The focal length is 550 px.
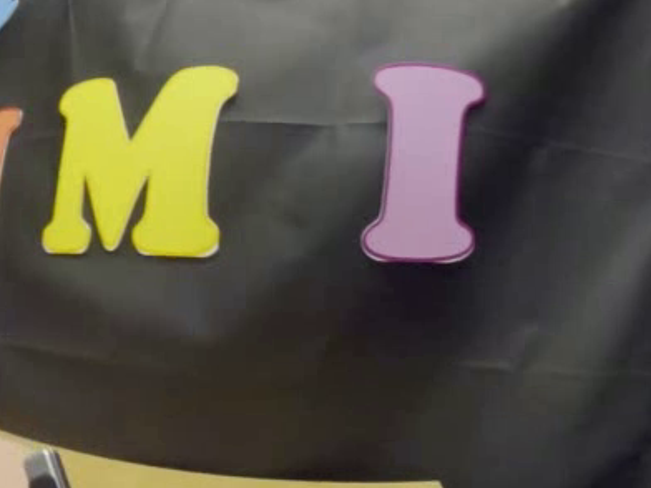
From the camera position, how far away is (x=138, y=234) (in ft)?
2.690

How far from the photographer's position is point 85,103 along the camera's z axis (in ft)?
2.730

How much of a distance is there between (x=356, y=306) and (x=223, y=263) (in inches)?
8.43

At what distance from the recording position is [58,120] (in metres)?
0.848

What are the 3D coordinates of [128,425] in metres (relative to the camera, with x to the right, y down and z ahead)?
(-0.339, 0.314, 0.814)

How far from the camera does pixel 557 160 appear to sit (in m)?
0.815

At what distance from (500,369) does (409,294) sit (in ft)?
0.656

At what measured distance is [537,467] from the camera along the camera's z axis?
2.596ft

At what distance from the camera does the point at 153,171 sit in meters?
0.822

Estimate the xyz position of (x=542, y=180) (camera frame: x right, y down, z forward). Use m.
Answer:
(0.335, -0.126, 0.814)

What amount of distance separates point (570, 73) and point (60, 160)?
86.1 centimetres

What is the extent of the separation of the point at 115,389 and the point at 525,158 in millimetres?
774

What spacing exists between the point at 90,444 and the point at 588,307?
0.878m

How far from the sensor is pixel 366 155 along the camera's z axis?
813mm

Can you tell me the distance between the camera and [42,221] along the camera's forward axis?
0.838 m

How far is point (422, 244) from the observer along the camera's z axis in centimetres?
79.7

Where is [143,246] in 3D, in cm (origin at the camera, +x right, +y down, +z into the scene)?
(-28.4, -0.7, 82.0)

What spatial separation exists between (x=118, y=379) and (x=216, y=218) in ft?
1.075
